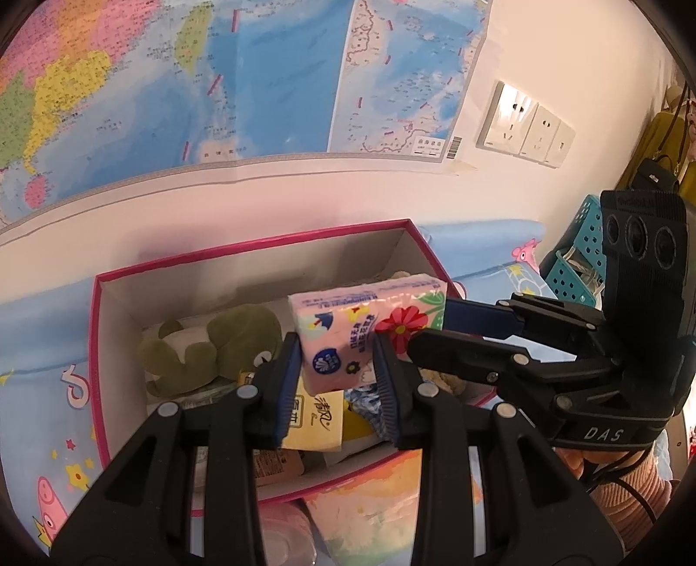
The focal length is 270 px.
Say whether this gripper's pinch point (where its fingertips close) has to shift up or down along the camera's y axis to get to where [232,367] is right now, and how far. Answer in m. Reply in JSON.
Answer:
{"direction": "down", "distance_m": 0.034}

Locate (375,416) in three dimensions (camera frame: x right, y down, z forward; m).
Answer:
(0.029, 0.106, 0.178)

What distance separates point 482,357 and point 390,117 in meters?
0.202

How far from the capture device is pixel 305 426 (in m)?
0.152

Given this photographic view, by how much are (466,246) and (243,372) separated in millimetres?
325

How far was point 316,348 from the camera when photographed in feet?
0.366

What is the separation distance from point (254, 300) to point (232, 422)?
20.2cm

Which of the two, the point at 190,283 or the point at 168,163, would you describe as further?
the point at 190,283

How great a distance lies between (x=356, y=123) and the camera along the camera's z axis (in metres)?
0.197

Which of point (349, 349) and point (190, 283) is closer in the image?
point (349, 349)

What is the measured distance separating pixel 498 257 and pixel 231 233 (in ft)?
1.361

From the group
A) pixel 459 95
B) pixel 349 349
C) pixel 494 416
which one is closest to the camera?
pixel 494 416

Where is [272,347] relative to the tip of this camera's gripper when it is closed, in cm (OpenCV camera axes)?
(-5.0, 2.2, 7.1)

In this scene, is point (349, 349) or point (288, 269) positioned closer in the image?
point (349, 349)

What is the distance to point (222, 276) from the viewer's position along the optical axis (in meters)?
0.208

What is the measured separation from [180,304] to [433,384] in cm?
22.1

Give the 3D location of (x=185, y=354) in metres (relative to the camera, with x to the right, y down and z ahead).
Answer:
(-0.110, 0.058, 0.166)

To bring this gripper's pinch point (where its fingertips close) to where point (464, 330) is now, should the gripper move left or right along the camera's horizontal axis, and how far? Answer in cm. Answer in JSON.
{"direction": "right", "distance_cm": 7.1}

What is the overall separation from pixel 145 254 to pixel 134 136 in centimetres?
12.2

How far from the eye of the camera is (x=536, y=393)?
69mm

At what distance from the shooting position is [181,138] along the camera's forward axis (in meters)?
0.153

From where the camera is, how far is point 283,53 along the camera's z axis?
5.25 inches

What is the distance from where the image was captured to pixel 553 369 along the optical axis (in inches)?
2.79

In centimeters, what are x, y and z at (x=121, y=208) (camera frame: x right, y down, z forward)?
(-18.4, -5.7, 16.9)

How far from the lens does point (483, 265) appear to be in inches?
15.44

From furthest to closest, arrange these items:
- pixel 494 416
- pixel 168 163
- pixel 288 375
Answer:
pixel 168 163 > pixel 288 375 > pixel 494 416

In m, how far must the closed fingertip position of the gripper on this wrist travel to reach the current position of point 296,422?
0.070
